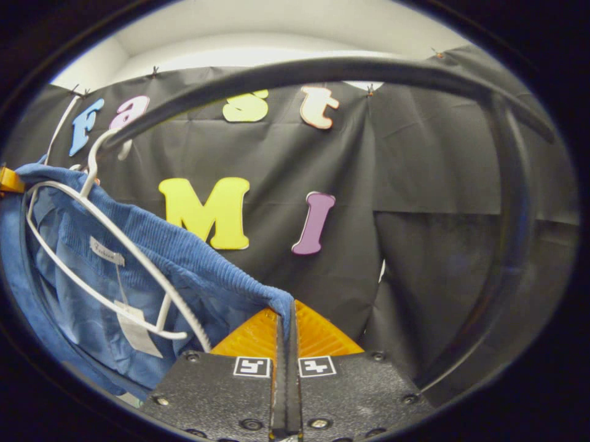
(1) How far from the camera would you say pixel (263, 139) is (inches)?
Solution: Estimated at 28.5 in.
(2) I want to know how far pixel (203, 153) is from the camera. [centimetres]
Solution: The camera is 65.9 cm from pixel (203, 153).
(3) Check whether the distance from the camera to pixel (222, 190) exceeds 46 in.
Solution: No.
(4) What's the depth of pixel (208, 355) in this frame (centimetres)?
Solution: Somewhere near 5.8 cm.
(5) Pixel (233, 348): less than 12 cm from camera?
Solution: Yes.
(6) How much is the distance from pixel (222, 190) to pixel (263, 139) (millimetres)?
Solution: The distance is about 288 mm.
